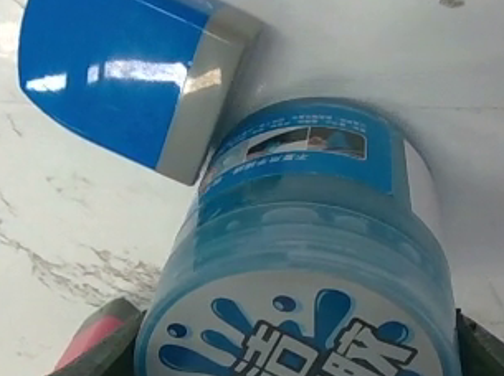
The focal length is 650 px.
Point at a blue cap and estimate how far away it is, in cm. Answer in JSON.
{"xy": [131, 56], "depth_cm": 15.1}
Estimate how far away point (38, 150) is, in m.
0.191
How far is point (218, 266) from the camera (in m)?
0.115
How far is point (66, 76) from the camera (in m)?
0.156
